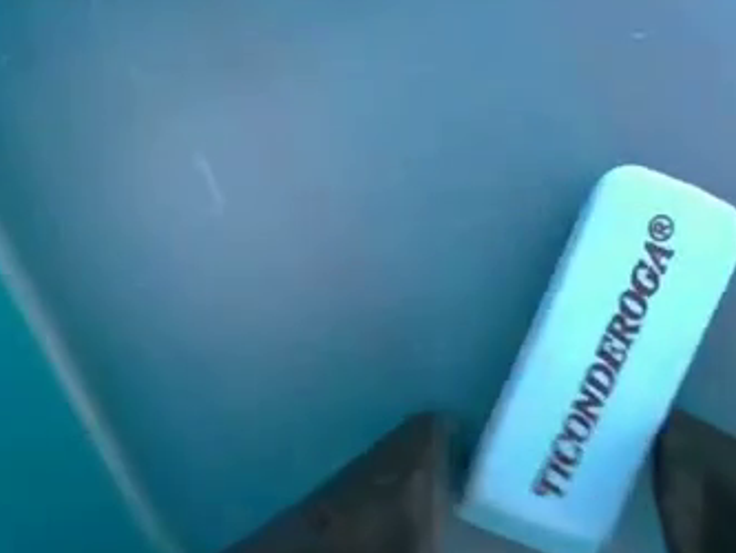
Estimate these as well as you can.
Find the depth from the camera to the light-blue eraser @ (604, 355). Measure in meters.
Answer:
0.096 m.
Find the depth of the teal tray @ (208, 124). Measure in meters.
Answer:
0.114 m.
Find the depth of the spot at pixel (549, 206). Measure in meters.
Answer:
0.108 m.
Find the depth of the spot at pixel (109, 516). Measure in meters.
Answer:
0.119 m.
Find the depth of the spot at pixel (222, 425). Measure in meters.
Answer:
0.116 m.
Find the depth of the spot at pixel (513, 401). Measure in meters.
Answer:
0.099 m.
